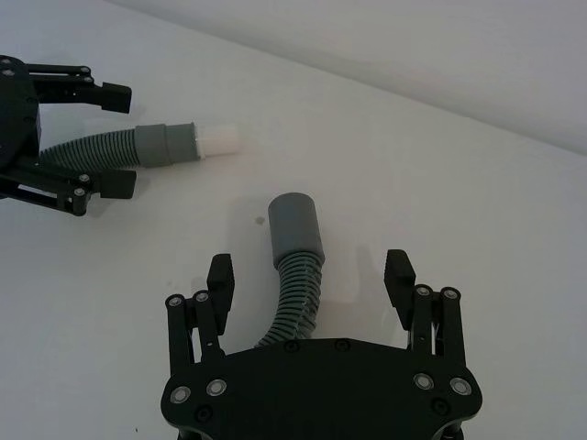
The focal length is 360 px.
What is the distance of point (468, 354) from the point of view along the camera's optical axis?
0.174m

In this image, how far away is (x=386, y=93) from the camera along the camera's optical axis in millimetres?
271

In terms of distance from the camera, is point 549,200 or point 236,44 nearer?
point 549,200

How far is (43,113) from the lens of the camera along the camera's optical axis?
24.5 cm

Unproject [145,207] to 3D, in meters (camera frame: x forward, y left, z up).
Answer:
(0.207, 0.087, 0.007)

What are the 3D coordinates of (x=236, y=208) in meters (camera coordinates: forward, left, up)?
(0.210, 0.034, 0.007)

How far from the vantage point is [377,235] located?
20.4 cm

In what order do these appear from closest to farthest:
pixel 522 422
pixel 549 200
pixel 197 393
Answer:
pixel 197 393, pixel 522 422, pixel 549 200

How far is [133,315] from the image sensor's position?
0.176 m

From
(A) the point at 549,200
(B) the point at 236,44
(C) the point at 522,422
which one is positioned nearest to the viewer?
(C) the point at 522,422

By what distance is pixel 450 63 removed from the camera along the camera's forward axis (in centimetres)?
26.6

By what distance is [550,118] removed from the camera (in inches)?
10.20

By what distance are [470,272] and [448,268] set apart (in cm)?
1.1

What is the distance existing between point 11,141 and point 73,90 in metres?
0.065

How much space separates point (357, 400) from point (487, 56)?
0.830 feet

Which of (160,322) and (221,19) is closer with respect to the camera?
(160,322)

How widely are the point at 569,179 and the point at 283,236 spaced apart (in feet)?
0.653

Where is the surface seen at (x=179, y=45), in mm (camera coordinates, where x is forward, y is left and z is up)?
(293, 95, 143)

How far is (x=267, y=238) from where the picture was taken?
0.200 m

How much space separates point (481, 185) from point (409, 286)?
109 mm

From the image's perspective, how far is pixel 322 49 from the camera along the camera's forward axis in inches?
11.98

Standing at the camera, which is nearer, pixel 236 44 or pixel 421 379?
pixel 421 379

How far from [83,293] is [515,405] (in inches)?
8.43
